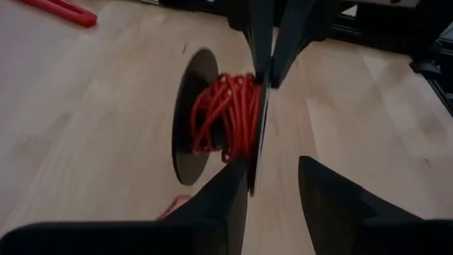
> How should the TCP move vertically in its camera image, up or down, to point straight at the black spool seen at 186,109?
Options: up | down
up
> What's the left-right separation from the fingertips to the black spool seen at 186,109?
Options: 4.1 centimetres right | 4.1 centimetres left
4.1 centimetres left
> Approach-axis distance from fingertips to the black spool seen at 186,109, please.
2.2 centimetres
